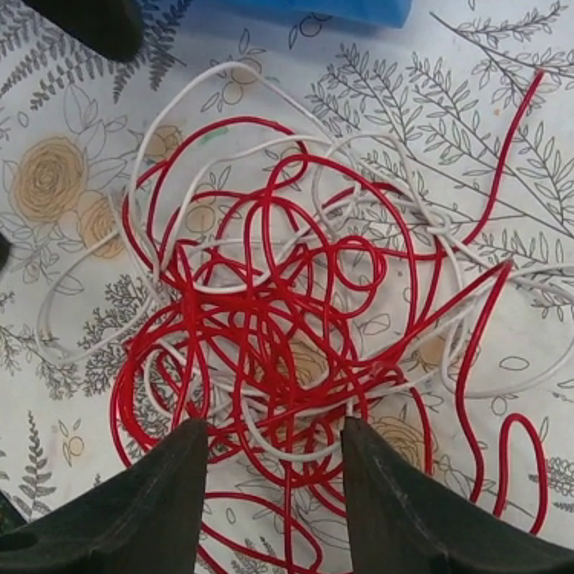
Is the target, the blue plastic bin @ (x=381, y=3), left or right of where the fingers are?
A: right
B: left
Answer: A
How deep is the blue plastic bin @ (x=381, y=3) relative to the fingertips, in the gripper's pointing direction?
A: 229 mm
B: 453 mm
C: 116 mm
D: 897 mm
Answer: C
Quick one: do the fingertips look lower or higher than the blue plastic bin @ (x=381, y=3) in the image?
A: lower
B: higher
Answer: A
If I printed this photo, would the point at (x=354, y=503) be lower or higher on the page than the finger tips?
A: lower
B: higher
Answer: A
